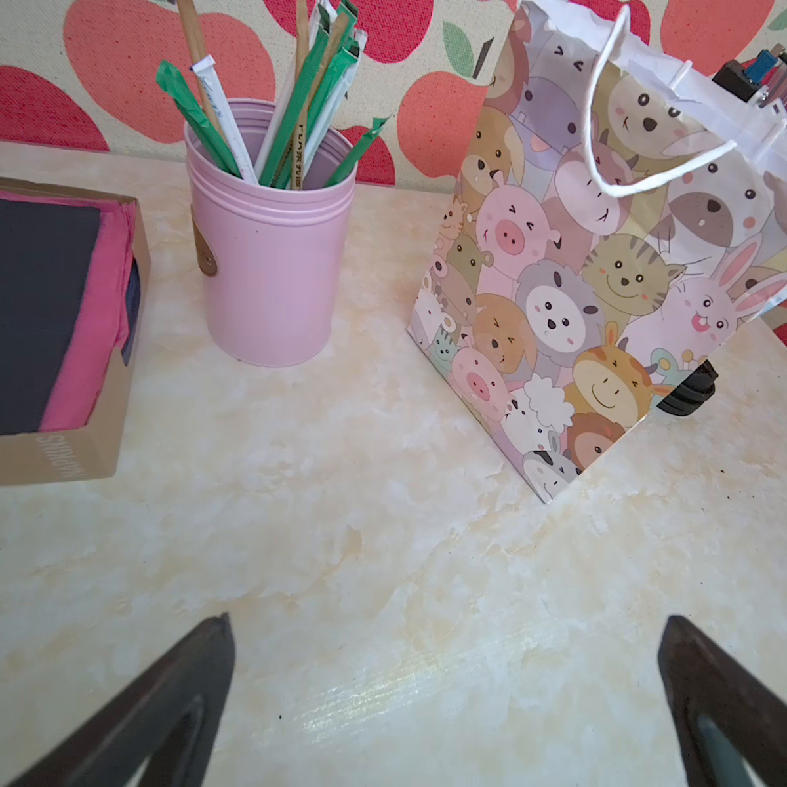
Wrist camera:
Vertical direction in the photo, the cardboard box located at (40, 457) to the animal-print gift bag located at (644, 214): up.
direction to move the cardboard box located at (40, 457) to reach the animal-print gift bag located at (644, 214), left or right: right
